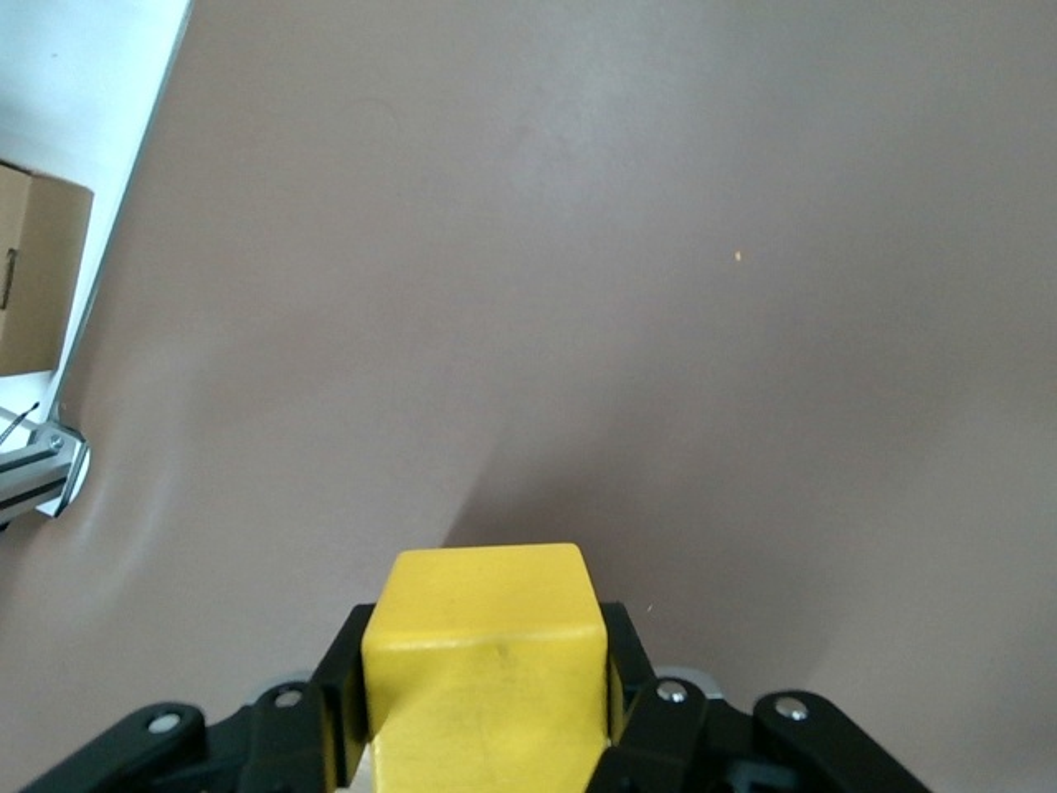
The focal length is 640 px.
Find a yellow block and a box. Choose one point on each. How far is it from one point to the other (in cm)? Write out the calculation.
Yellow block: at (486, 636), depth ≈ 12.4 cm
Box: at (45, 210), depth ≈ 49.3 cm
Difference in the image plane ≈ 41.8 cm
Depth difference = 49.3 − 12.4 = 36.9 cm
Total distance = √(difference in the image plane² + depth difference²) = √(41.8² + 36.9²) = 55.8 cm
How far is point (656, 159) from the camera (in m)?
0.507
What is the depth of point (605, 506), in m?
0.557
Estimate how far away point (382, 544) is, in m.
0.572
